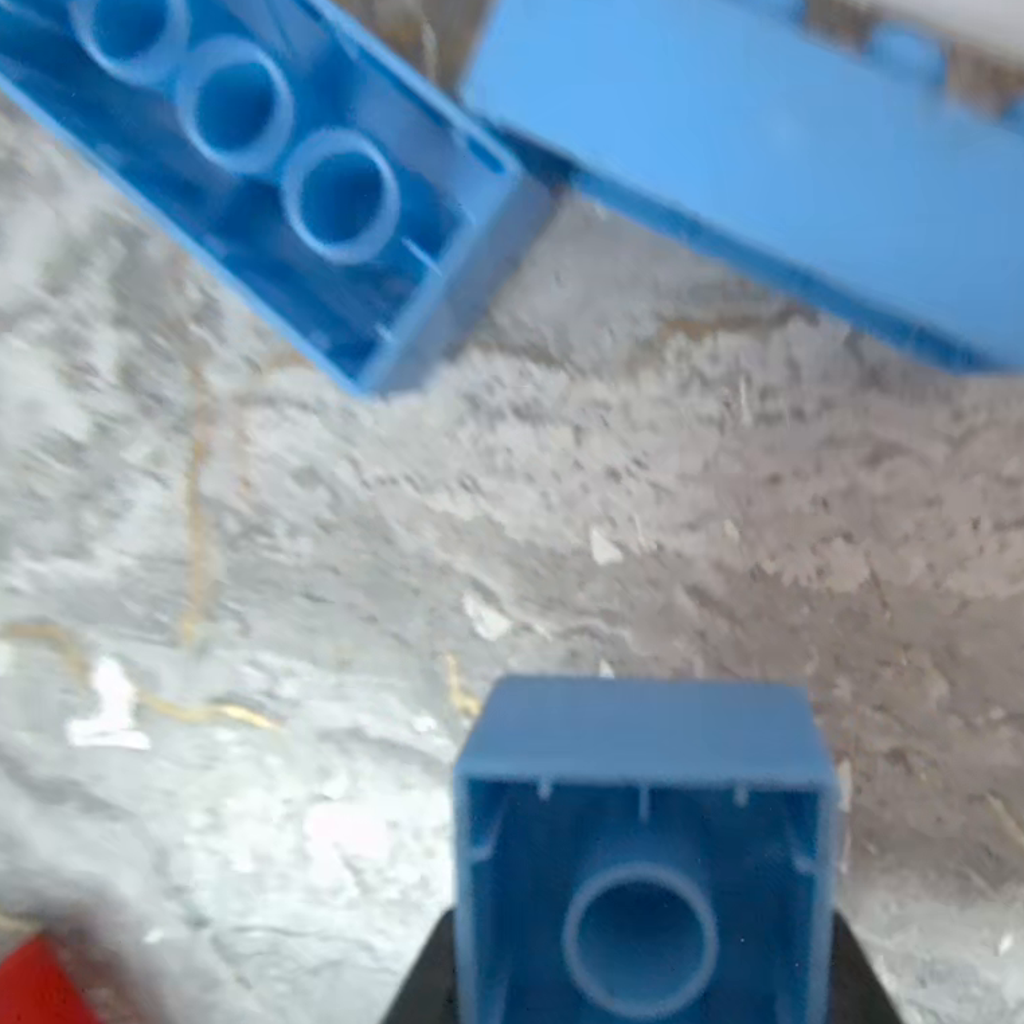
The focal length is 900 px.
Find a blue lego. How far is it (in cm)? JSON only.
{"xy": [651, 833], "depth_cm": 7.5}
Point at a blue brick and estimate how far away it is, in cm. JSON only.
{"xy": [794, 155], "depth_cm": 8.9}
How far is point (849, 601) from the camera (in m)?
0.122
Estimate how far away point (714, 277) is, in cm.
12.1
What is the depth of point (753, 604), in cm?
12.4
